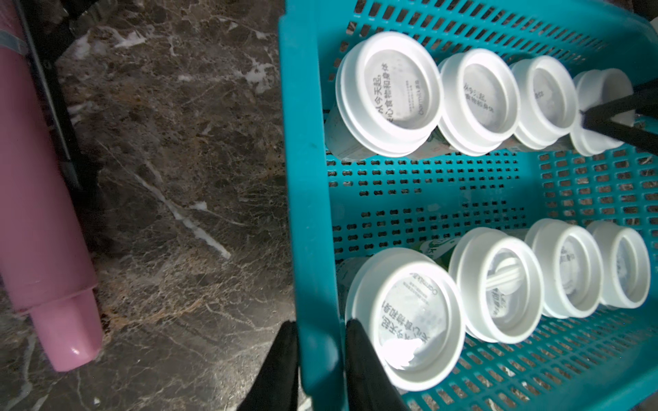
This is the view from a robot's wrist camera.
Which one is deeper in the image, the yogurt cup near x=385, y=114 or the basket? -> the basket
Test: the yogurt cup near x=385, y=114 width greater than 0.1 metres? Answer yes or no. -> no
